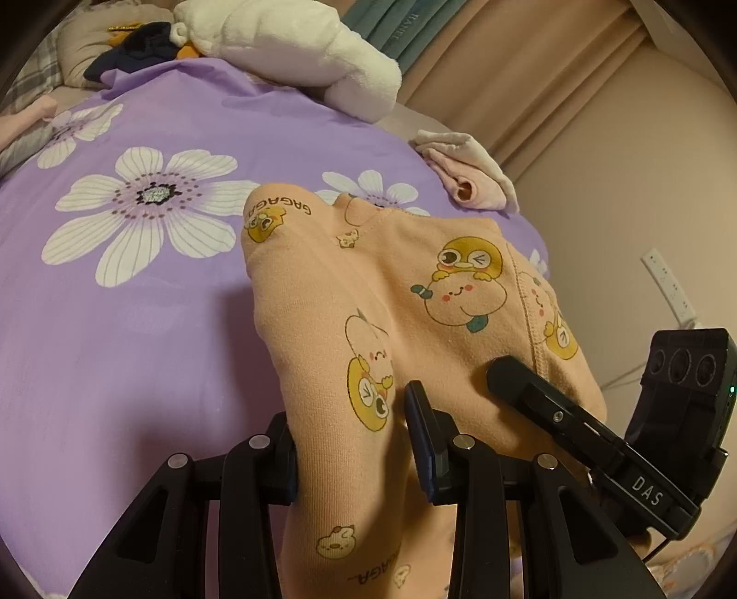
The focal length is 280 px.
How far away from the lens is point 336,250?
0.413 ft

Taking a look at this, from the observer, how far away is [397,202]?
485 mm

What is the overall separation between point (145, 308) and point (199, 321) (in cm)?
4.6

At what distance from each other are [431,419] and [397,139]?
0.64m

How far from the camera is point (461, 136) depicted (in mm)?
534

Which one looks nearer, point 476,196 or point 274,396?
point 274,396

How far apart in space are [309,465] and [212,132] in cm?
47.0

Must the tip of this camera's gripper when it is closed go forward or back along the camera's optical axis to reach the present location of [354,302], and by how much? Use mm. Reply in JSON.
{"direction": "back", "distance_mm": 20}

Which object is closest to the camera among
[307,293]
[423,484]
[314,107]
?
[423,484]

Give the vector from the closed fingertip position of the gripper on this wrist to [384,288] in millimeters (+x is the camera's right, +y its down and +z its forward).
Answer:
(8, -48, 4)

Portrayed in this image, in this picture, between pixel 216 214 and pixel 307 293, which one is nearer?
pixel 307 293

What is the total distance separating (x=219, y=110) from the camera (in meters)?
0.34

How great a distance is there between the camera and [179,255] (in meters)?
0.20

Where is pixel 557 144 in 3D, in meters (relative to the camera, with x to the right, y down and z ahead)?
(1.070, -0.968, 1.117)

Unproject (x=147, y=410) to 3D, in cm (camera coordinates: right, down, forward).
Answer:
(-13.7, 5.9, 13.0)

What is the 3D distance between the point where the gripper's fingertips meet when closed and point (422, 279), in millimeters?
59

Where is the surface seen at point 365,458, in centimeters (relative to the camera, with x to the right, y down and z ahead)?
(-0.1, 4.4, 8.1)

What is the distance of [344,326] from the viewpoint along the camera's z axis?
9.8 centimetres

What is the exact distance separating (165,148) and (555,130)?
1751mm

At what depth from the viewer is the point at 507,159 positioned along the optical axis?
4.218 feet

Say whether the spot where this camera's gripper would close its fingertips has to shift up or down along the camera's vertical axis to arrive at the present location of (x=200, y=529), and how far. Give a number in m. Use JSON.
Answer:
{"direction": "down", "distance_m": 0.023}

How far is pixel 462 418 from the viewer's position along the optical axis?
11.5cm

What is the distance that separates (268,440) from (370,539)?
0.151 feet

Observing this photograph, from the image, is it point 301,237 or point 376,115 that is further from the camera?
point 376,115

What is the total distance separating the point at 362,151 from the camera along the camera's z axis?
49.6 cm

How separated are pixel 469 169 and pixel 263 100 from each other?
465mm

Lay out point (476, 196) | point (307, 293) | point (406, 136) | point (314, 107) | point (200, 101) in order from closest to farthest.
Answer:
point (307, 293)
point (200, 101)
point (314, 107)
point (476, 196)
point (406, 136)
